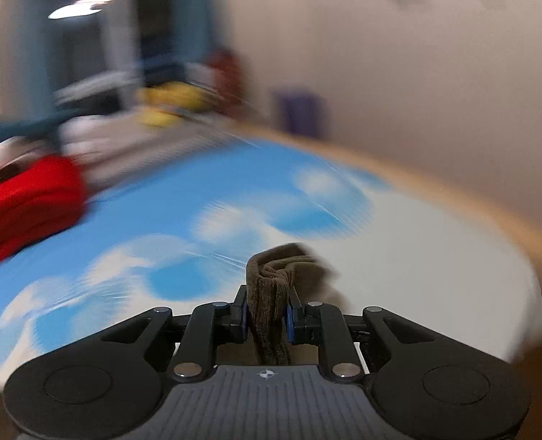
camera to pixel column 98, row 68 distance pls
I need it in inches. Answer: 62.5 inches
In terms of distance from the camera, by what margin does pixel column 199, row 270 exceed pixel column 312, row 309? I need it in inches. Answer: 16.0 inches
How far back from the lens is pixel column 392, row 155? I need it in inches. Answer: 43.1 inches
distance from camera to pixel column 427, row 73? I need it in inches. Answer: 31.3 inches
What's the distance from my viewpoint to pixel column 237, row 155? I need it in inches. Answer: 44.3 inches
how far away is pixel column 219, row 249 from the camera in this shot
I need it in inches. Answer: 21.8 inches
Not the pixel distance, the real one: how far is pixel column 237, row 155 from pixel column 392, row 155? I need it in inches. Answer: 27.0 inches
